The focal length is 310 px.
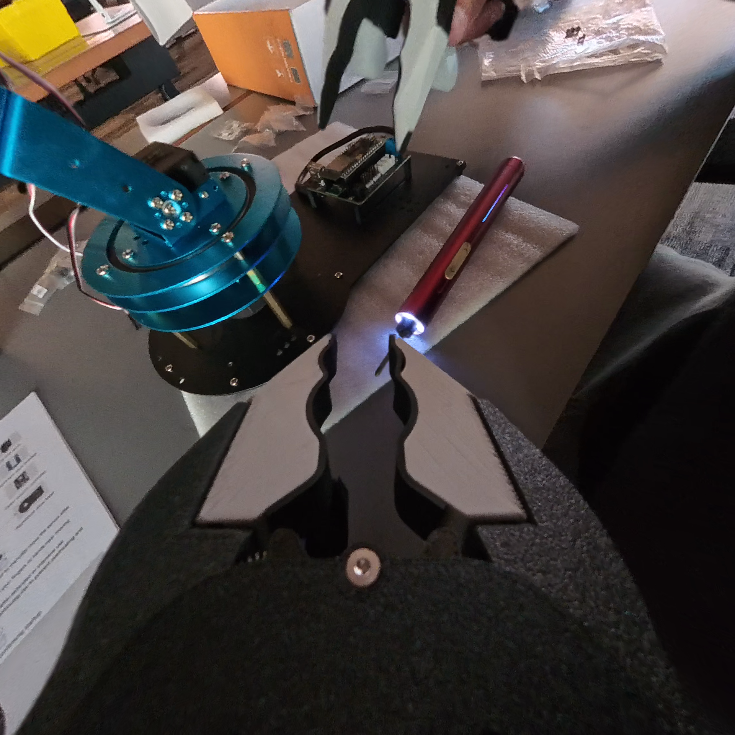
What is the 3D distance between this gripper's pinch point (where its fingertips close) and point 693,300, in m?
0.337

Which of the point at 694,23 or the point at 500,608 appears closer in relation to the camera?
the point at 500,608

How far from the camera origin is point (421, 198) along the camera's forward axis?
0.247 m

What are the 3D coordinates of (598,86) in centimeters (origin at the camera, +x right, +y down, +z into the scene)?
(21.8, -26.5, 29.1)

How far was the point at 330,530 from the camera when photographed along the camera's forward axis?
154 mm

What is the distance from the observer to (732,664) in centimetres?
11.7

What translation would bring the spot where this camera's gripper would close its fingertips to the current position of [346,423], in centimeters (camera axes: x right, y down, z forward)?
(-1.2, 4.7, 2.7)

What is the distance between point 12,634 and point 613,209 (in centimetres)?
44.0

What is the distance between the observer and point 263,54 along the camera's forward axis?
40.4cm

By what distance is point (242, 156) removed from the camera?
19.4 centimetres

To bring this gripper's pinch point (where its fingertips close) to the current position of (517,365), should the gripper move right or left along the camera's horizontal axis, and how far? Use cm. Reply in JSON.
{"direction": "right", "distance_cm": 8.5}

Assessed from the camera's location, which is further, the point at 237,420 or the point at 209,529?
the point at 237,420

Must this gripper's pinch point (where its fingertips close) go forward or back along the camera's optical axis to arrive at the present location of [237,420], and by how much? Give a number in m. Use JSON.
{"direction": "back", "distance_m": 0.066}

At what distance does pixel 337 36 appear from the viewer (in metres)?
0.225

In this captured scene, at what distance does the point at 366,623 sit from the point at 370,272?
21.2 cm

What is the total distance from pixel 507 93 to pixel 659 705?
446 mm

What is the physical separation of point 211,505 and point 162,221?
141 millimetres

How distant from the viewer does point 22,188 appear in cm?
166.8

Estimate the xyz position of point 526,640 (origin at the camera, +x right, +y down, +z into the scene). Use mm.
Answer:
(23, 39, 44)

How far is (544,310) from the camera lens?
18.9cm

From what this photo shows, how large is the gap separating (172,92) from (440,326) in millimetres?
1573

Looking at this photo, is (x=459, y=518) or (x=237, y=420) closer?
(x=459, y=518)

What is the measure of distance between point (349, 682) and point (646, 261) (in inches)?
9.96

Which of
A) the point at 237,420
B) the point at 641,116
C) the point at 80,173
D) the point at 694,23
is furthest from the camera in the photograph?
the point at 694,23

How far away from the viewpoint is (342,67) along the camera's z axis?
24.2 cm

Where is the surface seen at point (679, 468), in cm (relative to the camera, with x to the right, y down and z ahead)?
(15.4, 5.0, 15.2)

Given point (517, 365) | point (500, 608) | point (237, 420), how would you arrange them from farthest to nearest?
point (517, 365)
point (237, 420)
point (500, 608)
